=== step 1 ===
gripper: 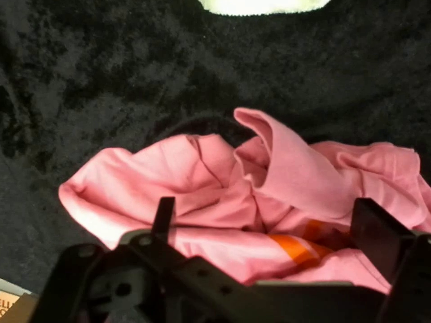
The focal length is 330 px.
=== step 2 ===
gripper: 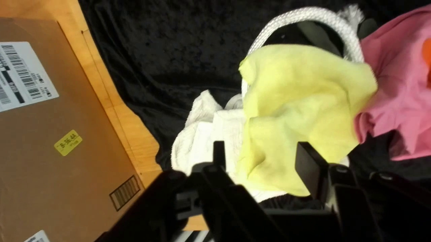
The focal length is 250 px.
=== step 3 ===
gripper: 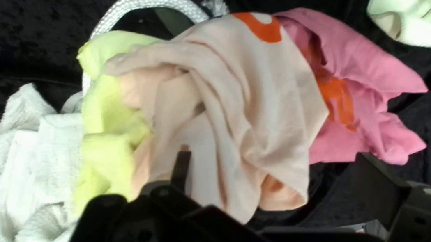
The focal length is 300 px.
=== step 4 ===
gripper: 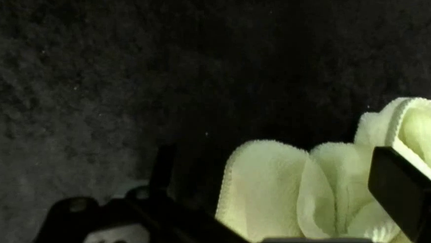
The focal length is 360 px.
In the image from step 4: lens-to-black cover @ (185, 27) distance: 7.9 inches.
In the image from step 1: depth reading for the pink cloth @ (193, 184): 8.5 inches.
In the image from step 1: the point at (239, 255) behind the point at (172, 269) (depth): 3.8 inches.
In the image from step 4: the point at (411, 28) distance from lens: 8.4 inches.
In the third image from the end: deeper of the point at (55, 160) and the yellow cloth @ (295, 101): The point at (55, 160).
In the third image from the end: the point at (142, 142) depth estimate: 20.1 inches.
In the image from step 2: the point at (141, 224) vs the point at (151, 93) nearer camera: The point at (141, 224).
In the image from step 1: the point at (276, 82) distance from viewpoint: 8.1 inches.
